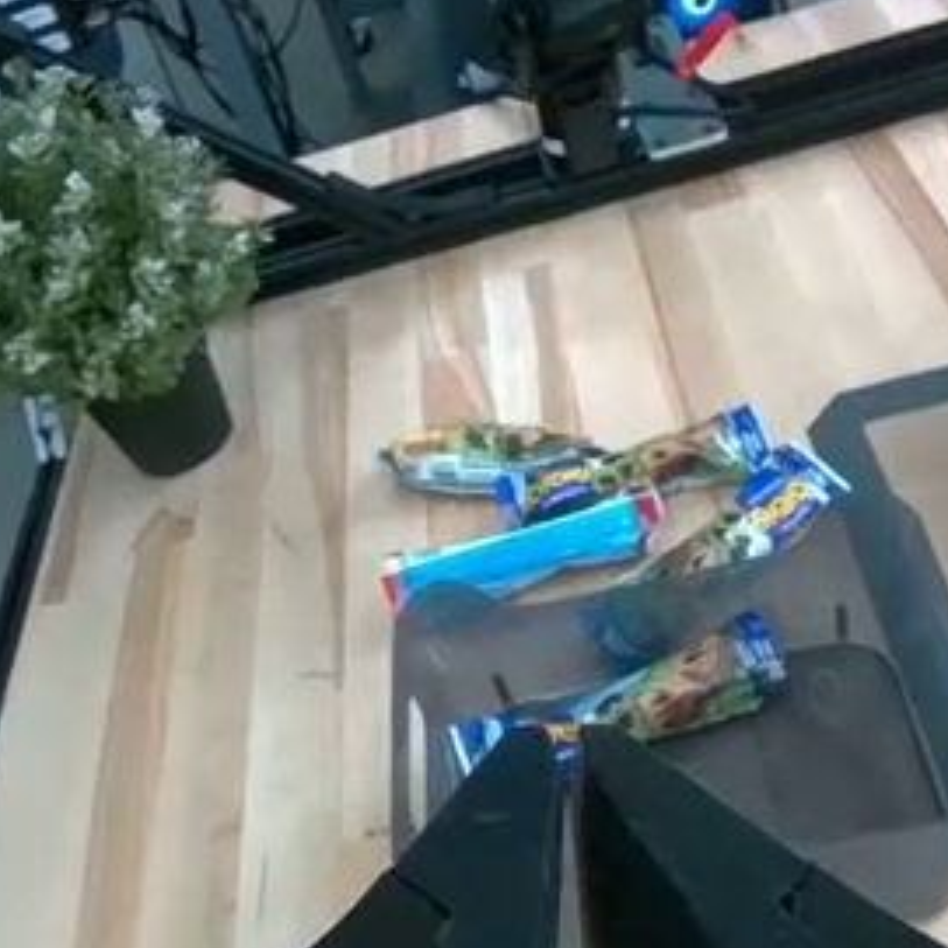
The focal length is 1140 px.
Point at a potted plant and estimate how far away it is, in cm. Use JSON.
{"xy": [68, 264], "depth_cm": 52.2}
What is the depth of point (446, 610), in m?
0.483
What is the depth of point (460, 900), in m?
0.070
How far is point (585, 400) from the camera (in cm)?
61.4
